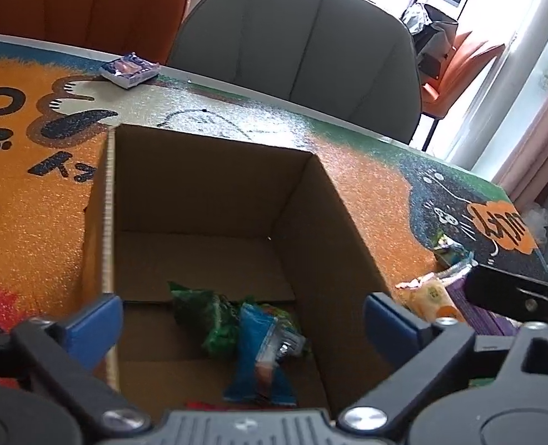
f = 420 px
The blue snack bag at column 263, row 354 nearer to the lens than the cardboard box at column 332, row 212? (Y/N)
Y
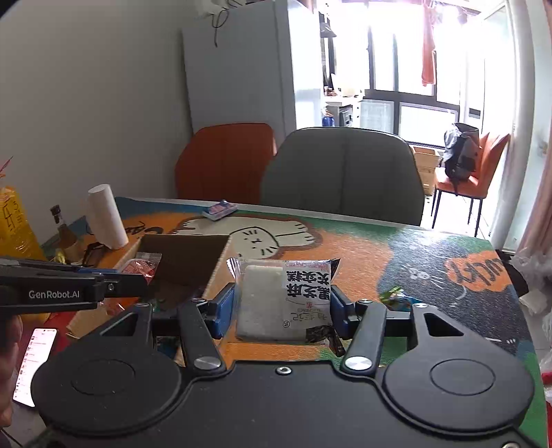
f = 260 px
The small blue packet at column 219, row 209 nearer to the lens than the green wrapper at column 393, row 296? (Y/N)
N
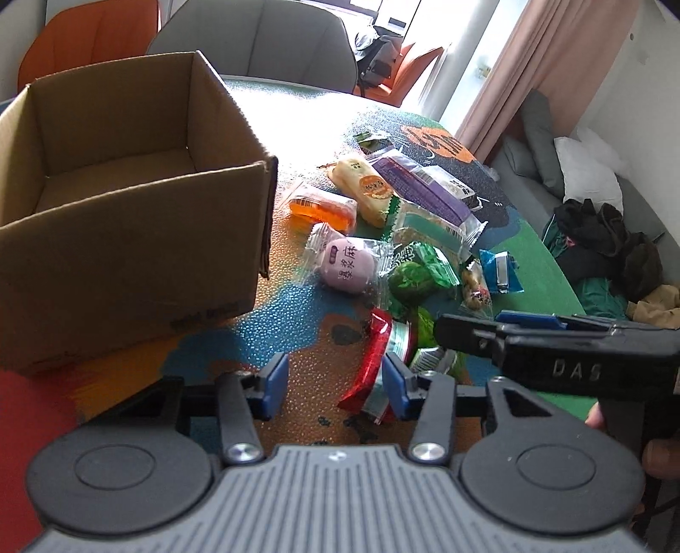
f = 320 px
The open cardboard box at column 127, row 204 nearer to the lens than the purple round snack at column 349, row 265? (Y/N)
Y
